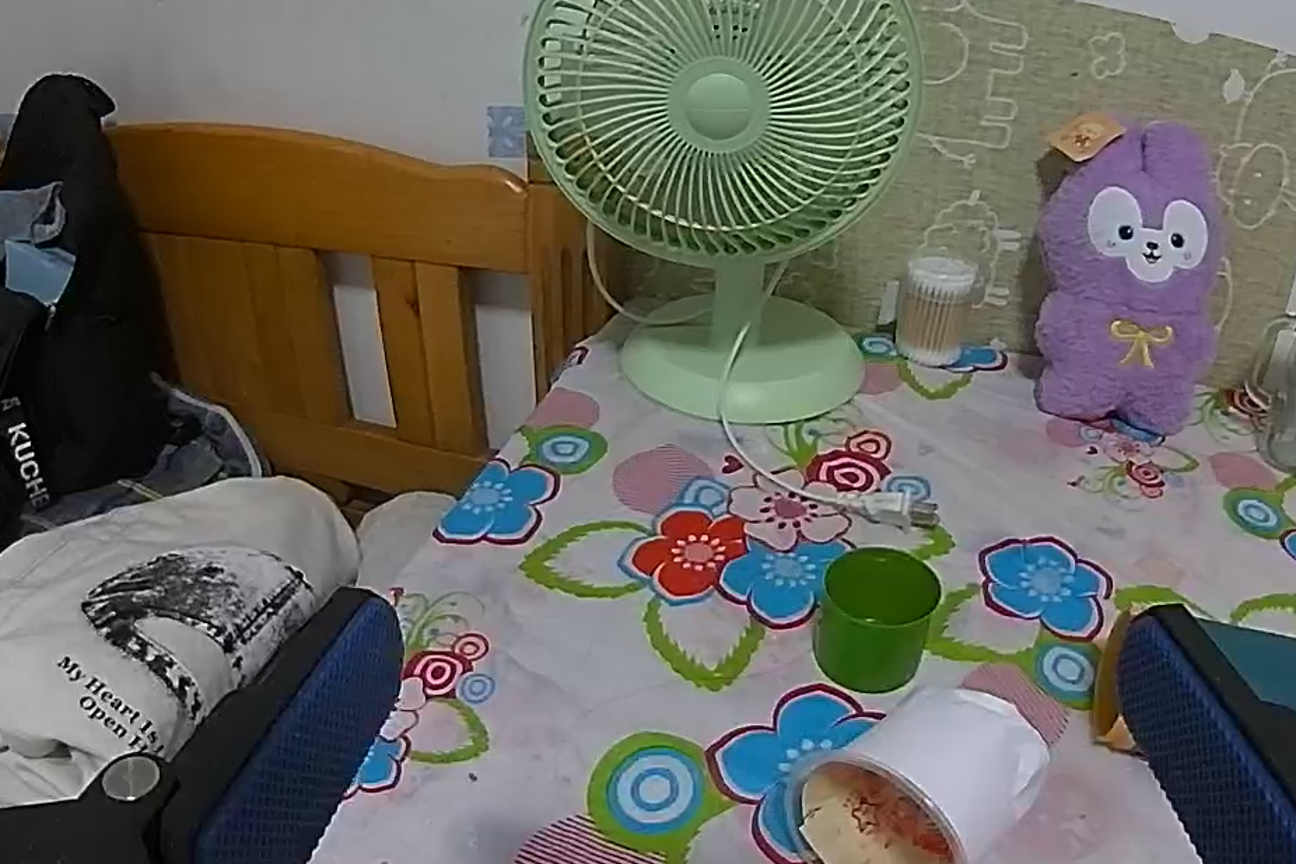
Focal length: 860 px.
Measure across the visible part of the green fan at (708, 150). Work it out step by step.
Physical size ≈ 20.8 cm
Edges: (527, 114), (882, 185)
Size in the image = √((882 - 527)² + (185 - 114)²) = 362 px
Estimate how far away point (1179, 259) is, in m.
0.552
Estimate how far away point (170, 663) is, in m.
0.404
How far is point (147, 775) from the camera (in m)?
0.064
